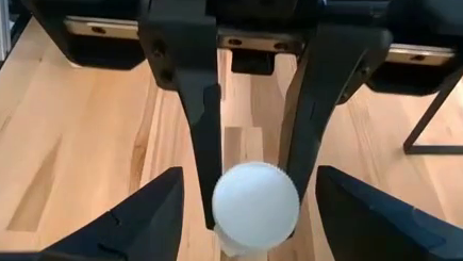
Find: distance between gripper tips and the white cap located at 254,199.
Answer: 0.006m
